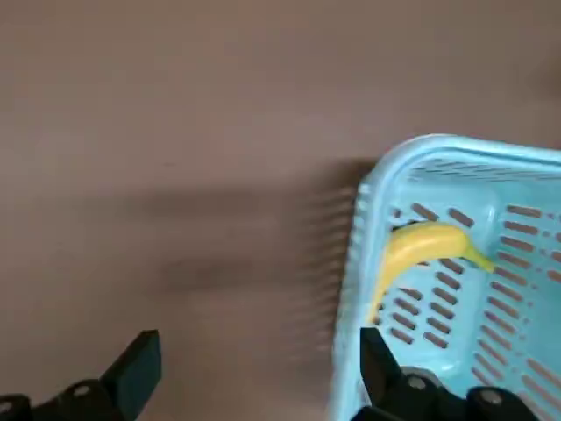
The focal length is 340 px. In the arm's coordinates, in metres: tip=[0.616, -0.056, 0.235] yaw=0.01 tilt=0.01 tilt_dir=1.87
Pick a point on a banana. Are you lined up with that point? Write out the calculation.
Banana: pixel (422, 241)
Spot straight below the gripper: (275, 238)
Error right in the picture: about 0.152 m
Error up in the picture: about 0.002 m
Picture right, in the arm's axes = (cos(yaw), sin(yaw)) = (cos(0.01), sin(0.01)) = (1.000, 0.010)
Picture up, in the arm's axes = (-sin(yaw), cos(yaw)) = (-0.010, 1.000)
Move = error right * picture right + error up * picture up = 0.152 * (1.000, 0.010) + 0.002 * (-0.010, 1.000) = (0.152, 0.004) m
Target = tip + move = (0.616, -0.056) + (0.152, 0.004) = (0.768, -0.052) m
Length of the move = sqrt(0.152^2 + 0.004^2) = 0.152 m
Lined up (within 0.02 m)? 0.152 >= 0.02, so no
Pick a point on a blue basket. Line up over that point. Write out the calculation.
Blue basket: pixel (486, 329)
Spot straight below the gripper: (275, 238)
Error right in the picture: about 0.229 m
Error up in the picture: about -0.096 m
Picture right, in the arm's axes = (cos(yaw), sin(yaw)) = (cos(0.01), sin(0.01)) = (1.000, 0.010)
Picture up, in the arm's axes = (-sin(yaw), cos(yaw)) = (-0.010, 1.000)
Move = error right * picture right + error up * picture up = 0.229 * (1.000, 0.010) + (-0.096) * (-0.010, 1.000) = (0.230, -0.094) m
Target = tip + move = (0.616, -0.056) + (0.230, -0.094) = (0.846, -0.150) m
Length of the move = sqrt(0.230^2 + (-0.094)^2) = 0.248 m
Lined up to begin with (within 0.02 m)? 0.248 >= 0.02, so no
